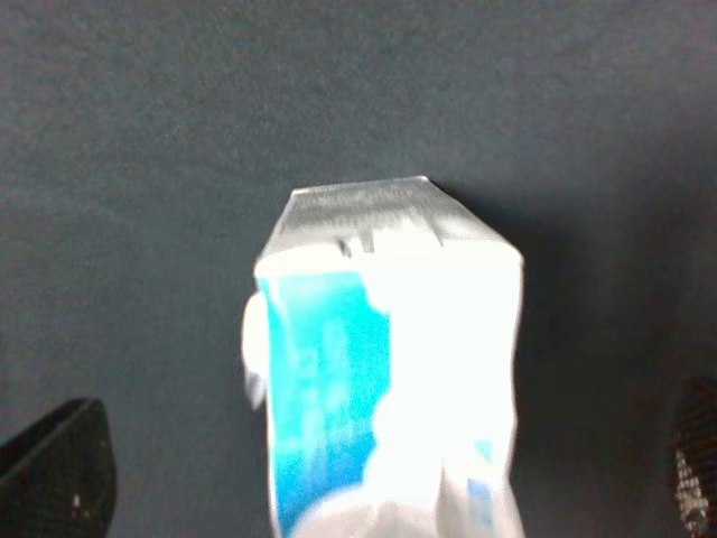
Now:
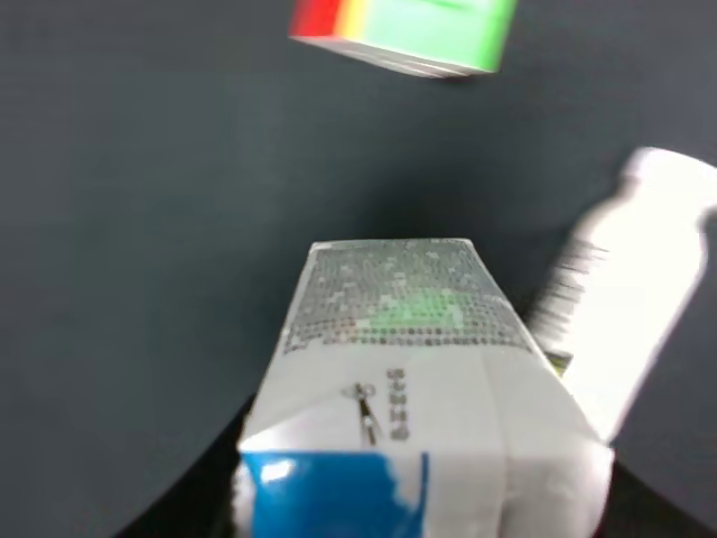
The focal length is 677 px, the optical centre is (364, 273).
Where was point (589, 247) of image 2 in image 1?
out of view
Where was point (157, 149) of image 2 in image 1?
[546, 204]
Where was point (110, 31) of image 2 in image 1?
[521, 57]
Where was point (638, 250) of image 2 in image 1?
out of view
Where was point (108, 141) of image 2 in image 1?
[492, 190]
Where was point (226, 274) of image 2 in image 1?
[597, 367]
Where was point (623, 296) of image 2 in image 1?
out of view
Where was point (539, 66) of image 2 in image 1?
out of view
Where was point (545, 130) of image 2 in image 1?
out of view
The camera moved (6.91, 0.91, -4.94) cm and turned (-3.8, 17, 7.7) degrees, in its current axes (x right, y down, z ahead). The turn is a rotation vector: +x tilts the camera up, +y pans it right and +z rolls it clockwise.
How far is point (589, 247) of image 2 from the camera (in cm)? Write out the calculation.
Same point in image 1: out of view, so can't triangulate
Depth ~ 34.2 cm
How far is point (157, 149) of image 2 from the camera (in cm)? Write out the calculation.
Same point in image 1: (546, 204)
Lens distortion: small
With the camera's turn undone = (546, 204) rotated by (3.8, -17, -7.7) degrees = (329, 151)
Parallax in x = 329 - 157 = 172 px
Pixels from centre = 329 - 364 = -35 px
Depth = (focal length * move right - pixels from centre * move ahead) / parallax = (677 * 6.91 - (-35) * (-4.94)) / 172 = (4678.07 - 172.9) / 172 = 4505.17 / 172 = 26.2 cm
